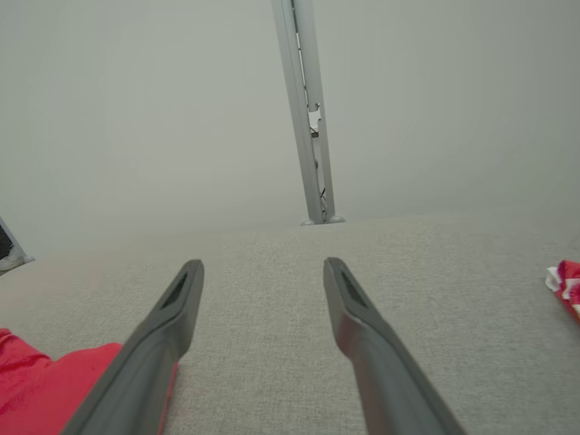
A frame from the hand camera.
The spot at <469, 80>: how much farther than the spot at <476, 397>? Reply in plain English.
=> The spot at <469, 80> sits 16.6 inches further back.
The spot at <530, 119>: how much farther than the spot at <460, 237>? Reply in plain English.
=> The spot at <530, 119> sits 10.6 inches further back.
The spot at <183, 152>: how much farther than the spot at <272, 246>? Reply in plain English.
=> The spot at <183, 152> sits 12.5 inches further back.
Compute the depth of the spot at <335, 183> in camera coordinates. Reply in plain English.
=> Approximately 28.4 inches.
